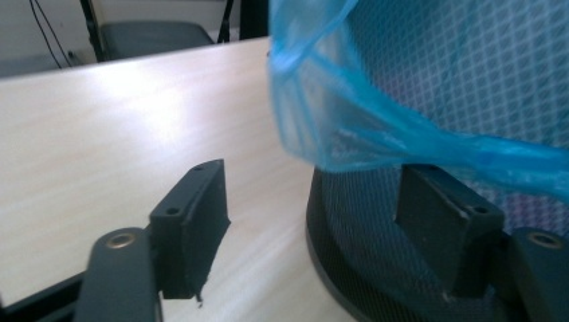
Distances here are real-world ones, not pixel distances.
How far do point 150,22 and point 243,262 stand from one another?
4.159 feet

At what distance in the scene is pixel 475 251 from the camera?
6.8 centimetres

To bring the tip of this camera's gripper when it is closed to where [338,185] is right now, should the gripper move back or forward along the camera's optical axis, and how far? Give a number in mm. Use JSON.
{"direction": "forward", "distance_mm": 68}

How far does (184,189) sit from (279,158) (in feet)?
0.813

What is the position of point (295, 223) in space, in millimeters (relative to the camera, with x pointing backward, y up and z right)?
(-266, -57, 10)

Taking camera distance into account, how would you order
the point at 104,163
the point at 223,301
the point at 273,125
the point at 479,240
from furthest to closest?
the point at 273,125 → the point at 104,163 → the point at 223,301 → the point at 479,240

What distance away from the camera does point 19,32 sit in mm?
1143

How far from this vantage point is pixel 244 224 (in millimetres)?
256

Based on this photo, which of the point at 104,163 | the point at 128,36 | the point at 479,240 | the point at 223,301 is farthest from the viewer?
the point at 128,36

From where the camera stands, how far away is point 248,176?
0.987 ft

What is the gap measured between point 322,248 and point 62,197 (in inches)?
8.84

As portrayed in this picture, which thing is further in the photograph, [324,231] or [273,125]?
[273,125]

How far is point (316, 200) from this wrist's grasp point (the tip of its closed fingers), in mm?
116

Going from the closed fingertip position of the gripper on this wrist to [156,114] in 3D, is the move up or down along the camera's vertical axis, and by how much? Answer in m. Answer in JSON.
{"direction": "up", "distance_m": 0.064}

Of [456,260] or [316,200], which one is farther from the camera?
[316,200]

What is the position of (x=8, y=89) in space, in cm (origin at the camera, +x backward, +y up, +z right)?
(-34.9, 8.7, -33.3)

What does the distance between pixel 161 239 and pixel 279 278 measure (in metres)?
0.174

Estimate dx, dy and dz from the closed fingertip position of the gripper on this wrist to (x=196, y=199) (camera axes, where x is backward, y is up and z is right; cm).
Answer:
(3.6, -0.3, -3.3)

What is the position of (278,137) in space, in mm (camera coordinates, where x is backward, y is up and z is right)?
(-357, 29, -8)

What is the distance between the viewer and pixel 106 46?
0.982 metres

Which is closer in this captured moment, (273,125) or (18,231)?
(18,231)

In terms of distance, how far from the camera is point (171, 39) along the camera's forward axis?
3.572ft

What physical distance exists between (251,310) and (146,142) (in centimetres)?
20.9

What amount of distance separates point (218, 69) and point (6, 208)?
1.049 feet

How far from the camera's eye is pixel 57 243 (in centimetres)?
21.8

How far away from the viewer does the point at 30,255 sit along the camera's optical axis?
0.209 m

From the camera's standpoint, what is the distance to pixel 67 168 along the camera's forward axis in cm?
27.2
